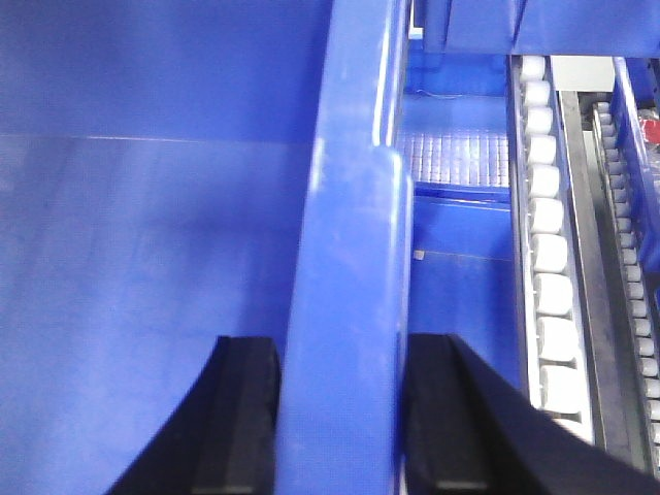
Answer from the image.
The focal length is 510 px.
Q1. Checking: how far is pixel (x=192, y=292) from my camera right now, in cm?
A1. about 28.2 centimeters

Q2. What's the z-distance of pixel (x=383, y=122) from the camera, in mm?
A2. about 121 millimeters

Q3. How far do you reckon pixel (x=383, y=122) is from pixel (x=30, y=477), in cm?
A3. about 24.4 centimeters

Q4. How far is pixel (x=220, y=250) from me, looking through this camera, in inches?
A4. about 11.5 inches

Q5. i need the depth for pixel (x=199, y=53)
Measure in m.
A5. about 0.251 meters

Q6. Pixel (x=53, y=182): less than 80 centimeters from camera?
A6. yes

